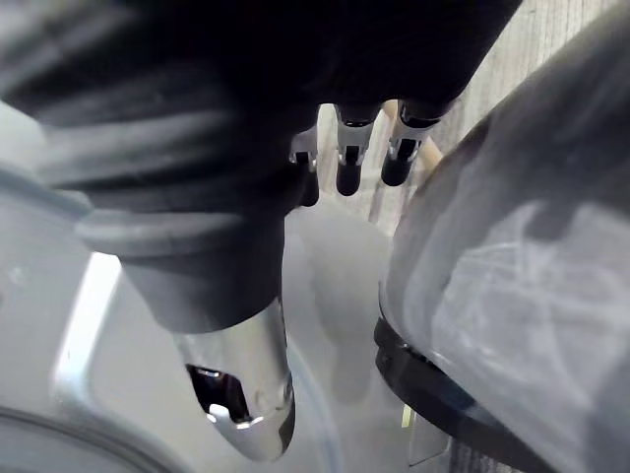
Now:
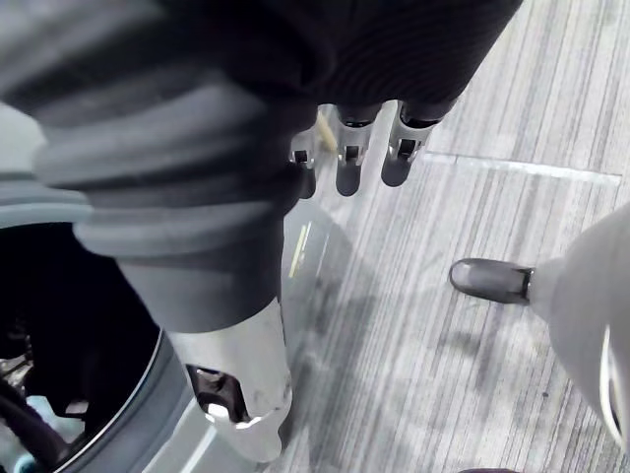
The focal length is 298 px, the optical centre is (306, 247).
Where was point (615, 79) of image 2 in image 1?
out of view
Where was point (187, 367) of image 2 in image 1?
on the gripper
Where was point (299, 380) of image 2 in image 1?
out of view
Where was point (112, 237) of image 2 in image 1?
on the gripper
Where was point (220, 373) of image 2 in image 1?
on the gripper
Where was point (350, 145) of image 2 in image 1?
on the gripper
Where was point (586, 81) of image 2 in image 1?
out of view
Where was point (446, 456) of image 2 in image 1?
out of view
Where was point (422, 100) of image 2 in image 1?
on the gripper
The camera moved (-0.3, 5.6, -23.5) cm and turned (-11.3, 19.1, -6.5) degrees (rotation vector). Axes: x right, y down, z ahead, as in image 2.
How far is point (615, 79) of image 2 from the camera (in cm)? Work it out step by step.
Same point in image 1: out of view, so can't triangulate
Depth: about 50.1 cm
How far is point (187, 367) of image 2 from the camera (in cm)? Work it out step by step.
Same point in image 1: it moves with the camera, so can't triangulate
Depth: about 6.6 cm
